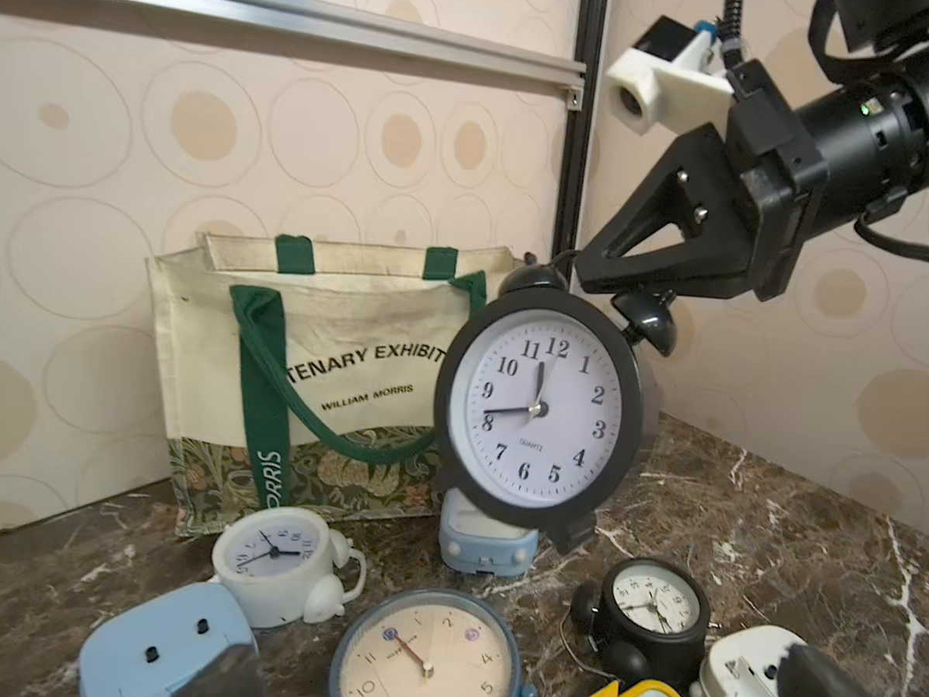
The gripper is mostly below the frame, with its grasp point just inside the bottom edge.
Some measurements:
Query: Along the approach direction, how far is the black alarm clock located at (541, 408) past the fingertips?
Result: Approx. 149 mm
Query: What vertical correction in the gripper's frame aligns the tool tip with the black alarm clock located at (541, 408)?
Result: Down by 35 mm
